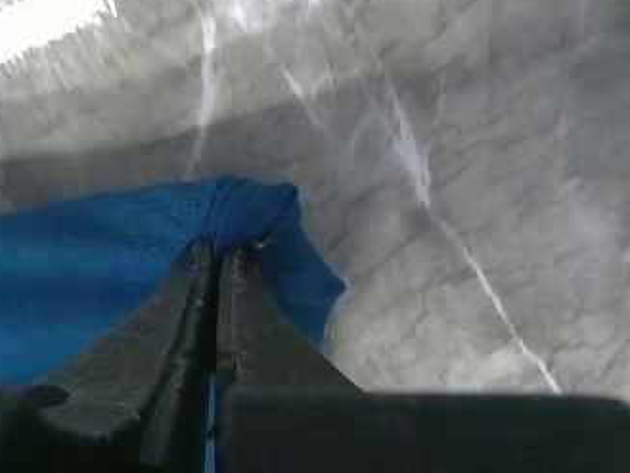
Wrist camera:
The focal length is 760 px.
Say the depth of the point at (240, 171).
0.192 metres.
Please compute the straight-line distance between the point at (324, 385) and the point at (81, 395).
0.025 metres.
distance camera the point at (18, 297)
0.199 metres.
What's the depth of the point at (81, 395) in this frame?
0.075 metres.
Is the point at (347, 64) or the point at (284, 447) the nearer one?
The point at (284, 447).
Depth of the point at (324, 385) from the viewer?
0.082 metres.
